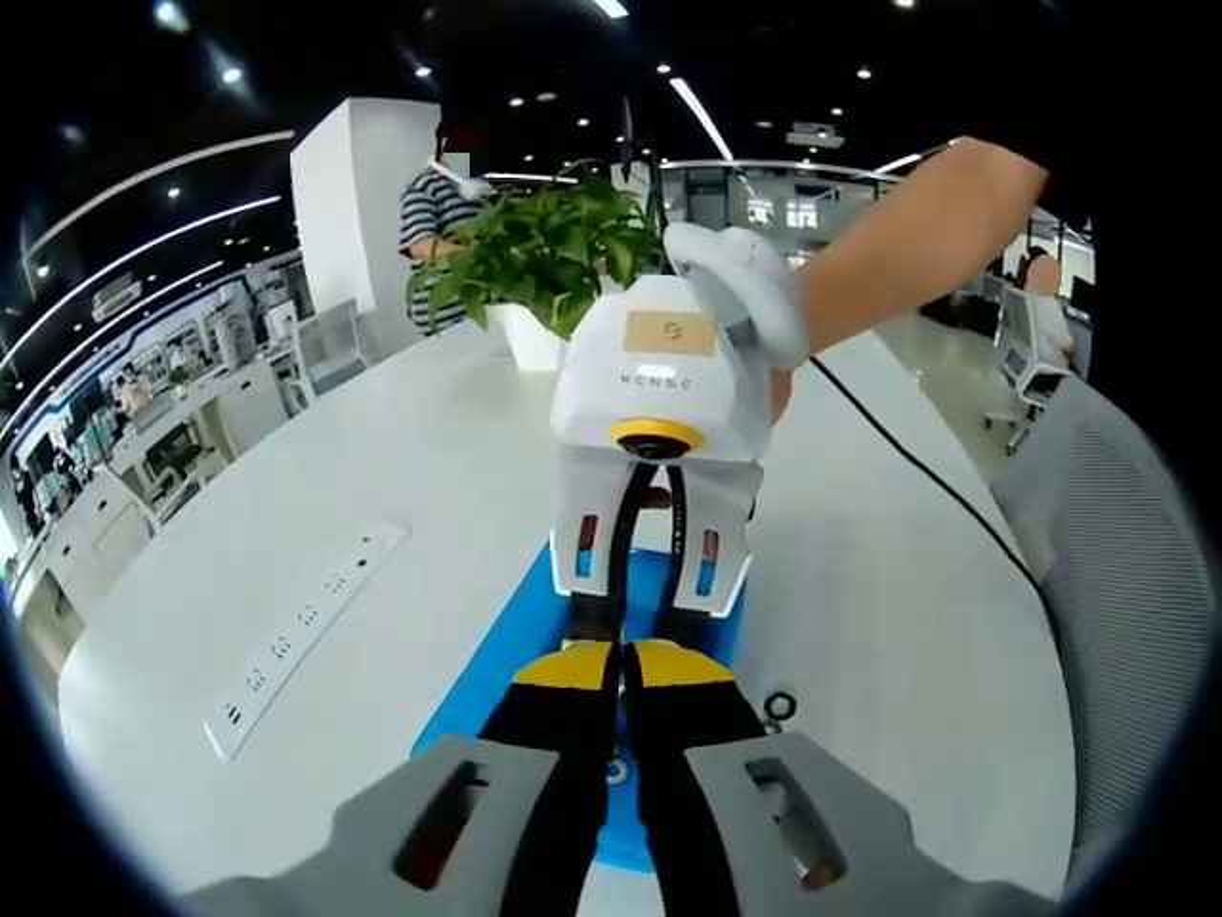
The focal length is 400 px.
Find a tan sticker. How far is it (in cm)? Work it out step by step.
Pixel: (655, 333)
Opposite edges: (625, 333), (715, 333)
Apparent span = 715 - 625 = 90 px
Physical span: about 2.5 cm
Distance = focal length * physical span / apparent span = 400 * 2.5 / 90 = 11.1 cm
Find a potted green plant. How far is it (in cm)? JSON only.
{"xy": [545, 249], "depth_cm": 47.8}
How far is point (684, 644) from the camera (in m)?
0.15
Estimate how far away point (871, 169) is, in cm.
378.6
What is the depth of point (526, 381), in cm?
63.4
